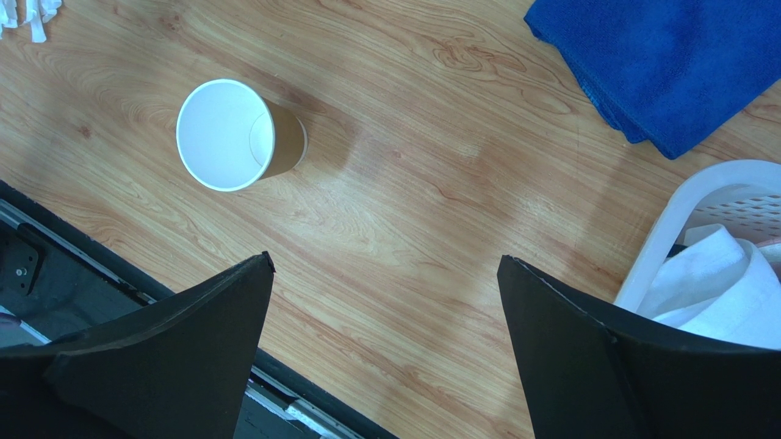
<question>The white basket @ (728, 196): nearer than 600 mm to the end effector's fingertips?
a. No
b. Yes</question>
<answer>b</answer>
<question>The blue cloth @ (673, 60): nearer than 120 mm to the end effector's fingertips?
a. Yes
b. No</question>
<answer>b</answer>
